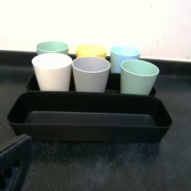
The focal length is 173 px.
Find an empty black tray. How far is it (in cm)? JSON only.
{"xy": [90, 130], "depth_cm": 27.3}
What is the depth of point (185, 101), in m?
0.442
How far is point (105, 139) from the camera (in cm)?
29.3
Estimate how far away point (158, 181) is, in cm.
24.4
